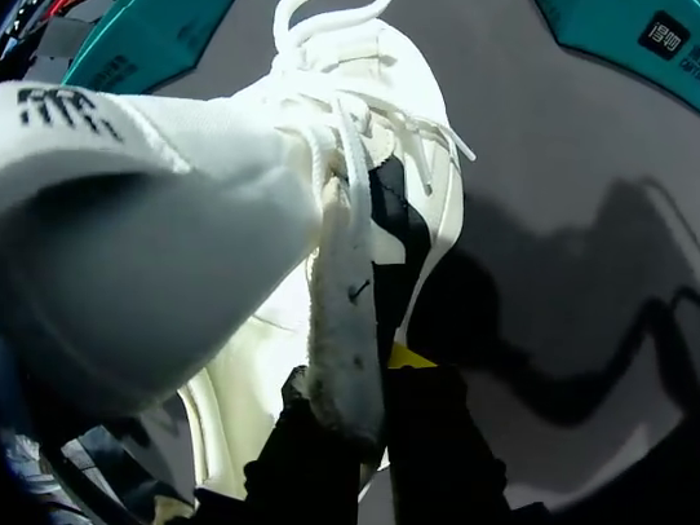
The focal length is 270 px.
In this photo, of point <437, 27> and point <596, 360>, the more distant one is point <437, 27>.
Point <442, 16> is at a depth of 165 millimetres.
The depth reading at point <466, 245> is 159 millimetres.
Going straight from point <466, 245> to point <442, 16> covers 215 millimetres.
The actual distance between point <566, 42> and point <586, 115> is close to 84 millimetres.
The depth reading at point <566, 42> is 125 millimetres.
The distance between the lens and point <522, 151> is 149 millimetres.
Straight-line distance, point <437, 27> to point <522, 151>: 139 millimetres.
